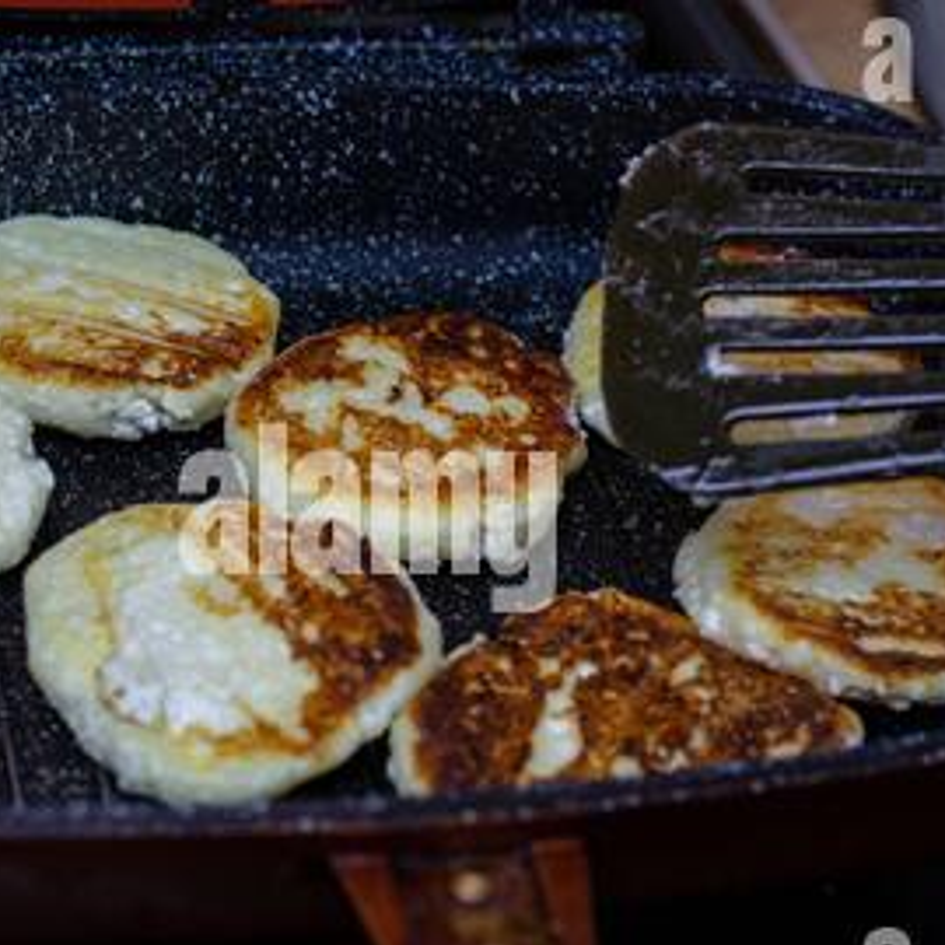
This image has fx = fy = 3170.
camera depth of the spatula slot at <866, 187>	658 mm
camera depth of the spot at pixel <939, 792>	517 mm
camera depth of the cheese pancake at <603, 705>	572 mm
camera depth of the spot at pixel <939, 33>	737 mm
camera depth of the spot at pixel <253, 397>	631 mm
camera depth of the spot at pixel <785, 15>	769 mm
